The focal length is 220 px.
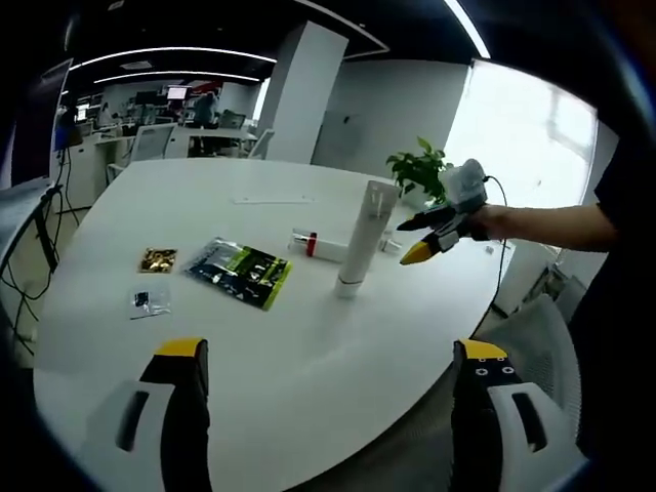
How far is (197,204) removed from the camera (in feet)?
1.539

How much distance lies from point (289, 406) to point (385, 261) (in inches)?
14.72

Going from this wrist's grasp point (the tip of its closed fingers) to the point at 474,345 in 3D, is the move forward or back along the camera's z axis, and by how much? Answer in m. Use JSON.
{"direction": "back", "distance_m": 0.035}

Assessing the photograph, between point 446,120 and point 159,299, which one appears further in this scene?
point 446,120

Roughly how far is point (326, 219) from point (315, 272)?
0.791 feet

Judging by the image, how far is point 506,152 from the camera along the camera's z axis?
63.86 inches

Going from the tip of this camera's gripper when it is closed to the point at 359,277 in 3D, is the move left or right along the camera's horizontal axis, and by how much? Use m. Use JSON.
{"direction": "right", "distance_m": 0.043}

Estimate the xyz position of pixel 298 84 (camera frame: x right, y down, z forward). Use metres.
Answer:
(-0.458, -2.193, 2.322)

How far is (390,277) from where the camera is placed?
0.435 meters

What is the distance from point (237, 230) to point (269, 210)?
142 mm

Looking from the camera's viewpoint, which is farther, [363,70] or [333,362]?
[363,70]

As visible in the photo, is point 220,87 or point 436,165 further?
point 220,87

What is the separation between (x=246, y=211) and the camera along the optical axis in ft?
1.670

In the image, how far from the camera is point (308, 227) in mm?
528

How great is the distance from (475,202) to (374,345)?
0.264 metres

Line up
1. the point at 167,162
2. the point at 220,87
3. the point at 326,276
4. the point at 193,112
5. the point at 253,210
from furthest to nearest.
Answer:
the point at 220,87 → the point at 193,112 → the point at 167,162 → the point at 253,210 → the point at 326,276

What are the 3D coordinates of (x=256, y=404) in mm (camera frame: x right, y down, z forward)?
(-75, 157, 164)

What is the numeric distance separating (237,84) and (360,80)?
11.889 feet

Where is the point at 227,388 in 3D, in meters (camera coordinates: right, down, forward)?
(-0.108, 0.145, 0.167)

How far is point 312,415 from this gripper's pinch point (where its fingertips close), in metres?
0.131

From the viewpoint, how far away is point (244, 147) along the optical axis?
2.766 metres

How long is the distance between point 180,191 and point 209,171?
24.2cm

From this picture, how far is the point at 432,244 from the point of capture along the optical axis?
291 mm

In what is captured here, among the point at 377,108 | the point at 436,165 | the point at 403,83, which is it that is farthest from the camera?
the point at 377,108

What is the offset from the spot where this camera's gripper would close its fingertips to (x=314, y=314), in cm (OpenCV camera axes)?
(-2.4, 4.6, 17.4)

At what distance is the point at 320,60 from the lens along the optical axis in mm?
2217

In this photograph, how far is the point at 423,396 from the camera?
0.214 meters
